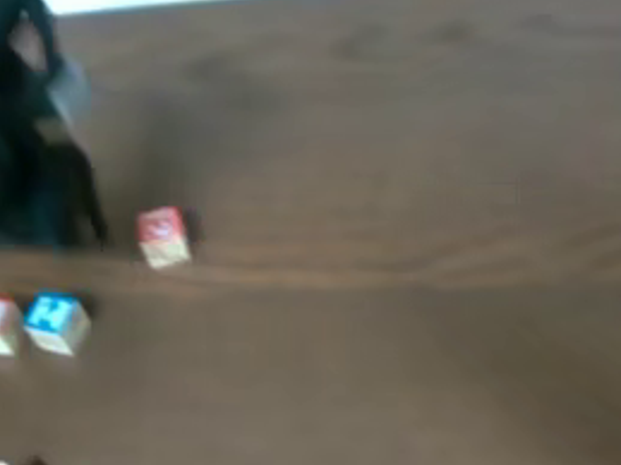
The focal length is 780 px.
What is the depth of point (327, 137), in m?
0.631
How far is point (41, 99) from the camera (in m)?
0.485
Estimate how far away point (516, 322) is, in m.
0.509
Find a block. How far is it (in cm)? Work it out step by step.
Pixel: (56, 324)
Opposite edges: (31, 309), (85, 336)
Apparent size = √((85 − 31)² + (336 − 309)²) = 60 px
Physical size ≈ 4.2 cm
Depth = focal length × physical size / apparent size = 780 × 4.2 / 60 = 54.6 cm
